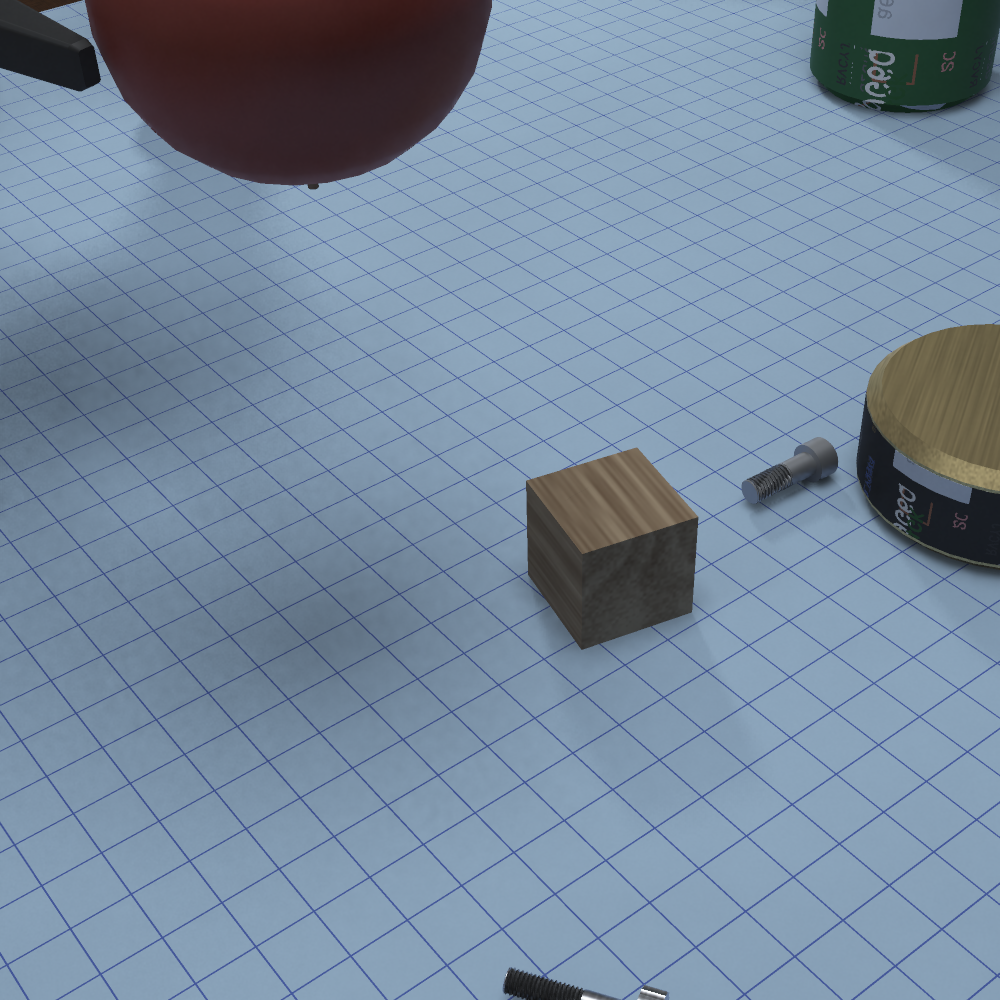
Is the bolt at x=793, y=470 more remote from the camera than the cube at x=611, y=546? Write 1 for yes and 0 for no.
1
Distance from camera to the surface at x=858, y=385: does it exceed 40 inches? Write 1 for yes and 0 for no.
0
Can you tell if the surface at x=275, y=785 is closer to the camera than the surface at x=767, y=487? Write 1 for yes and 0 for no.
1
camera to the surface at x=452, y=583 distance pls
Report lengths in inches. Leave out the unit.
17.8
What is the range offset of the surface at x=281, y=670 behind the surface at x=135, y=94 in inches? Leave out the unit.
4.7
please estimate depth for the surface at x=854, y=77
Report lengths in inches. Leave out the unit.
26.8
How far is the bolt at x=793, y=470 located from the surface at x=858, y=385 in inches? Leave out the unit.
2.6
